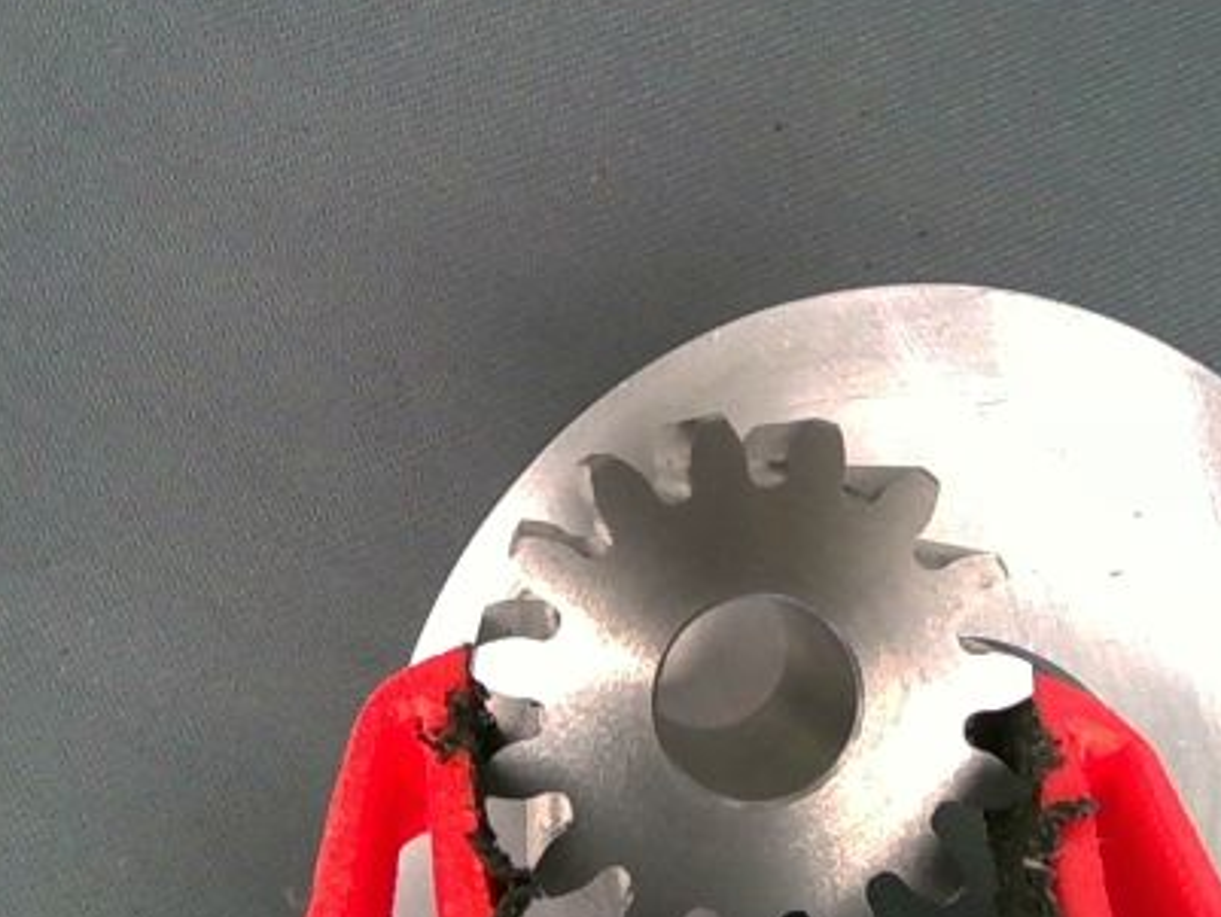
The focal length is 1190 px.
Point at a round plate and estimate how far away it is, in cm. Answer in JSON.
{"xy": [1091, 458], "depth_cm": 13.9}
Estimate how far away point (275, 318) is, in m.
0.14
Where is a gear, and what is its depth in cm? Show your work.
Location: (659, 674)
Edge pixels: (531, 699), (1021, 699)
Span in the image = 1021 − 531 = 490 px
Physical span ≈ 3.6 cm
Distance from the camera = focal length × physical span / span in the image = 1190 × 3.6 / 490 = 8.7 cm
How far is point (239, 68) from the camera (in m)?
0.14
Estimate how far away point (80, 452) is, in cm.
13.4
